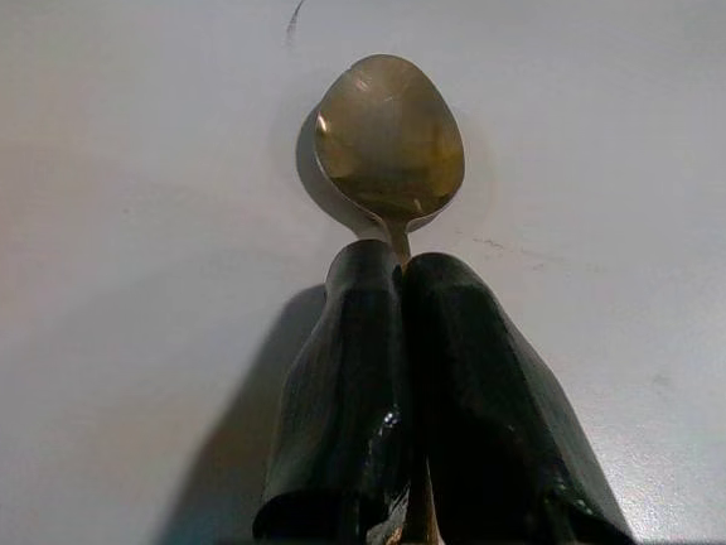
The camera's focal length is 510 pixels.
> What distance is the brass-coloured metal spoon from the camera at, in m?
about 0.123 m
> How wide is the brass-coloured metal spoon from the gripper's point of view, in m?
about 0.041 m
